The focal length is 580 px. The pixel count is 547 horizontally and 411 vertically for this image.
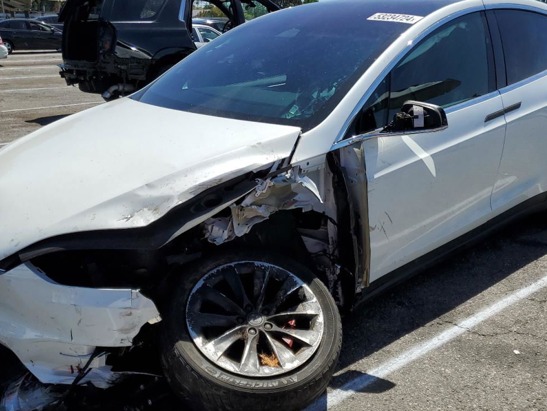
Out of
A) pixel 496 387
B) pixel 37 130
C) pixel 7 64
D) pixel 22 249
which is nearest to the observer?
pixel 22 249

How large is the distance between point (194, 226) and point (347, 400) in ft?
3.63

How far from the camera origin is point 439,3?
11.5 ft

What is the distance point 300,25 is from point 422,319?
196 centimetres

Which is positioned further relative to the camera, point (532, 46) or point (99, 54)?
point (99, 54)

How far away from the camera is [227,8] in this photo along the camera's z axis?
9.44 m

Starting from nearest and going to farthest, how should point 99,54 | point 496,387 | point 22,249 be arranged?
point 22,249, point 496,387, point 99,54

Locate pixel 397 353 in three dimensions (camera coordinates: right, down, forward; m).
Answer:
(0.66, 0.78, 3.11)

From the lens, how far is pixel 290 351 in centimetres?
254

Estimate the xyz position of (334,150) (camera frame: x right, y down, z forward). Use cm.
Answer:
(29, -26, 277)

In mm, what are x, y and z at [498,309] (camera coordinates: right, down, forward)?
(1370, 631, 3540)

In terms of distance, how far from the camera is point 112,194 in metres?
2.42

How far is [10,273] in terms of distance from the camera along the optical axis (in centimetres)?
232

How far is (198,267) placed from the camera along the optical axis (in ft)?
8.46

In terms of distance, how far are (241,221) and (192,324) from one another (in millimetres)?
500

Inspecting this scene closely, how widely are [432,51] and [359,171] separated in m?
1.03

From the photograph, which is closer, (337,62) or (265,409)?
(265,409)

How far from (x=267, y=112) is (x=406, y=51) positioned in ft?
2.73

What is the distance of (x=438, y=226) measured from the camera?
10.9 ft

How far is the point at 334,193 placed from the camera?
2823 mm

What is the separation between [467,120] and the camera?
3342 mm

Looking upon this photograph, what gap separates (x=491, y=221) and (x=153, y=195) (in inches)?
92.1

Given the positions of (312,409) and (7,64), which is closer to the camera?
(312,409)
